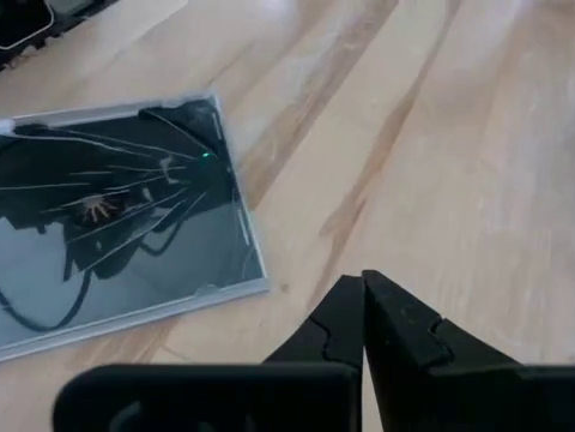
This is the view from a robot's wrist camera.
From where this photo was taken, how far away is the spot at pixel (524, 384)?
3.3cm
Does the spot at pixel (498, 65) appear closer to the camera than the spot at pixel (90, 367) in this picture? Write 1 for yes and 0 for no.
0
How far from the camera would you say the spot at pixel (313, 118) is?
23.0cm
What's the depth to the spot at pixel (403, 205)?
19.4cm
